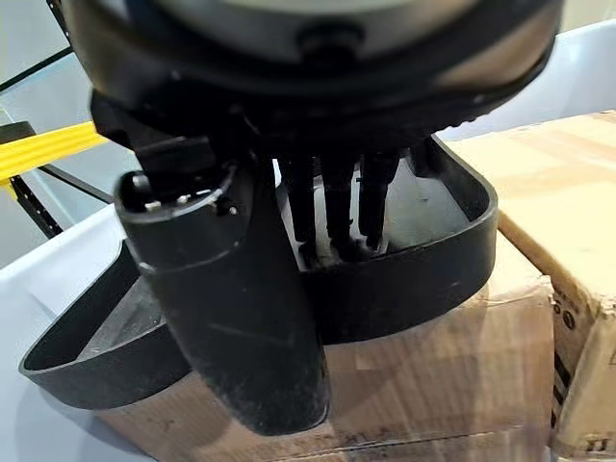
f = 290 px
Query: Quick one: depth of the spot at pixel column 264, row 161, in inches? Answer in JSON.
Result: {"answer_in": 2.5}
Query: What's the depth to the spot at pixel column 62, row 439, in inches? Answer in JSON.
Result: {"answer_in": 6.9}
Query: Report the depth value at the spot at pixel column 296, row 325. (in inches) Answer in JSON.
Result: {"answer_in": 2.9}
